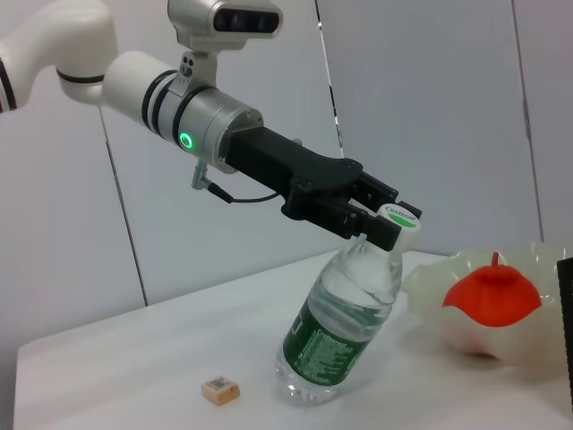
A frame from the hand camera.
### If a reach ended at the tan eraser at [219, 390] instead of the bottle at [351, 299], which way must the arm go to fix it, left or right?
right

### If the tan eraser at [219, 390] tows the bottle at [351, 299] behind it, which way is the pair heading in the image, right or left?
left

